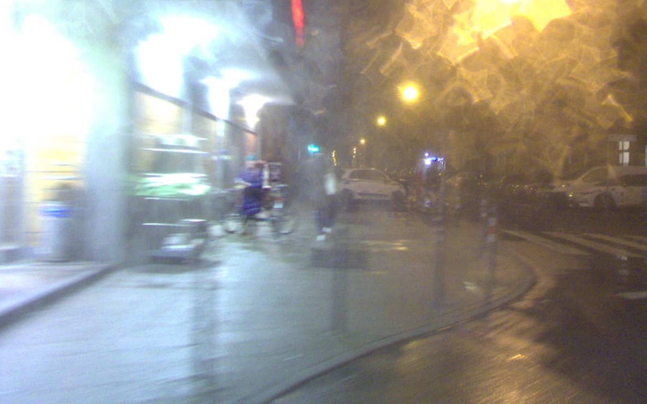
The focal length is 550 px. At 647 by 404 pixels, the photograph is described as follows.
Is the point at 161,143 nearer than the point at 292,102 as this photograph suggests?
Yes

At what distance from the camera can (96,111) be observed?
6710 mm

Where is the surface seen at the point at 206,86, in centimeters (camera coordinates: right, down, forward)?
(-250, -236, 1135)

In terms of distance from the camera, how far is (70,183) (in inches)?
269

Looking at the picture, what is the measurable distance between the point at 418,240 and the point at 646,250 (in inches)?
176

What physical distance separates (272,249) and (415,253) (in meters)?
2.38

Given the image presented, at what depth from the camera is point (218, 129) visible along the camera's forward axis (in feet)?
41.4

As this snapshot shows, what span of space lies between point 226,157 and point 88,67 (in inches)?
266

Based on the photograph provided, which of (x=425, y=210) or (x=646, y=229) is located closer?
(x=646, y=229)

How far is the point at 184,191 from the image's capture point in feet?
24.6

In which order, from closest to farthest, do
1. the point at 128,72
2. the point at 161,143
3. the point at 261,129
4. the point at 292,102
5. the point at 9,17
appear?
the point at 9,17 → the point at 128,72 → the point at 161,143 → the point at 292,102 → the point at 261,129

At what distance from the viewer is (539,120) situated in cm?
4433

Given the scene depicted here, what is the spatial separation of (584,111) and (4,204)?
127 feet

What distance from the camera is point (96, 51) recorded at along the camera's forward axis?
667 centimetres

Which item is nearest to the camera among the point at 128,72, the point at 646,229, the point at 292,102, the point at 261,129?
the point at 128,72

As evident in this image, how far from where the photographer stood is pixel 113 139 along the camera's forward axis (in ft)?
22.4

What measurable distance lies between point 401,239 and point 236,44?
489 cm

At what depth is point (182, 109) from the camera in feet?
31.7

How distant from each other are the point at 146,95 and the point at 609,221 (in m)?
15.6

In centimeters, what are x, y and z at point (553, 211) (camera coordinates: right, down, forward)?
(923, 32, 2241)

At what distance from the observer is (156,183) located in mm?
7418

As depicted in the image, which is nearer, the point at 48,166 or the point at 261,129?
the point at 48,166

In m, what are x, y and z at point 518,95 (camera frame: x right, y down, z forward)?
(18.48, -9.81, 52.14)
